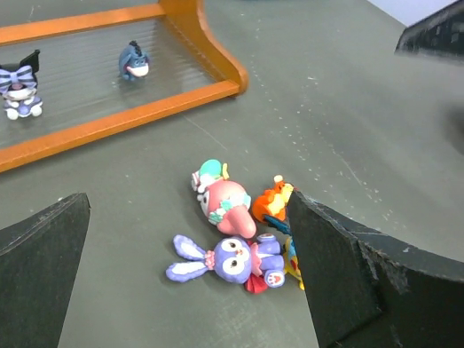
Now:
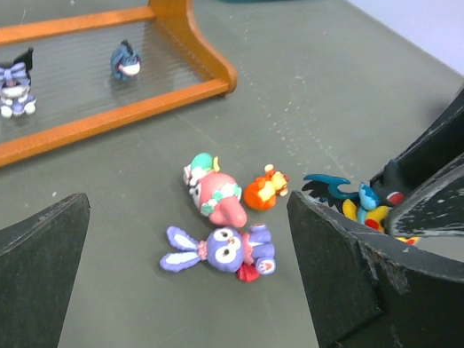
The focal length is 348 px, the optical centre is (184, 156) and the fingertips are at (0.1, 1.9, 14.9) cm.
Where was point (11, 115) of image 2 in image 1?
[18, 118]
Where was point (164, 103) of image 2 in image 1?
[173, 106]
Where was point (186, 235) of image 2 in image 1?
[193, 244]
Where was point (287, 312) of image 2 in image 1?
[297, 326]
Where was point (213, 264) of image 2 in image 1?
[220, 275]
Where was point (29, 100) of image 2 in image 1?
[36, 102]
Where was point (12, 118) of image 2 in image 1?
[19, 120]
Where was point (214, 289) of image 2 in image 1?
[221, 301]
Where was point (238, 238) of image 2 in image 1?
[246, 249]
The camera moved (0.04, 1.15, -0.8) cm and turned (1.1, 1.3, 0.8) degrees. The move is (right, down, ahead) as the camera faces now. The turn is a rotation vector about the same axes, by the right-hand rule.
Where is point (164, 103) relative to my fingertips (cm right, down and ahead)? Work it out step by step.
In image 1: (173, 106)
Lens distortion: small
Without the rotation = (173, 106) rotated by (-1.1, -1.3, -0.8) degrees = (164, 113)
Shift in y = 113 - 103 = 10 px
Pixels from centre = 113 - 156 = -43 px
Depth = (focal length * move down - pixels from centre * move ahead) / shift = (348 * 1.15 - (-43) * (-0.8)) / 10 = (400.2 - 34.4) / 10 = 365.8 / 10 = 36.6 cm
Right of the camera = (x - centre x) * depth / focal length = (164 - 184) * 36.6 / 348 = -2.1 cm
Down from the camera = (y - centre y) * depth / focal length = (103 - 156) * 36.6 / 348 = -5.6 cm
Offset = (right, down, depth) - fingertips = (-2.1, -5.6, 36.6) - (0.1, 1.9, 14.9) = (-2.2, -7.5, 21.7) cm
Between the fingers? no
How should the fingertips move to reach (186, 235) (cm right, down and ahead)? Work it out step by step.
In image 1: (193, 244)
Lens distortion: small
Without the rotation = (193, 244) rotated by (-1.1, -1.3, -0.8) degrees = (186, 251)
Shift in y = 251 - 235 = 16 px
Pixels from centre = 251 - 156 = 95 px
Depth = (focal length * move down - pixels from centre * move ahead) / shift = (348 * 1.15 - 95 * (-0.8)) / 16 = (400.2 - (-76)) / 16 = 476.2 / 16 = 29.8 cm
Right of the camera = (x - centre x) * depth / focal length = (186 - 184) * 29.8 / 348 = 0.2 cm
Down from the camera = (y - centre y) * depth / focal length = (235 - 156) * 29.8 / 348 = 6.8 cm
Offset = (right, down, depth) - fingertips = (0.2, 6.8, 29.8) - (0.1, 1.9, 14.9) = (0.1, 4.9, 14.9) cm
Between the fingers? no
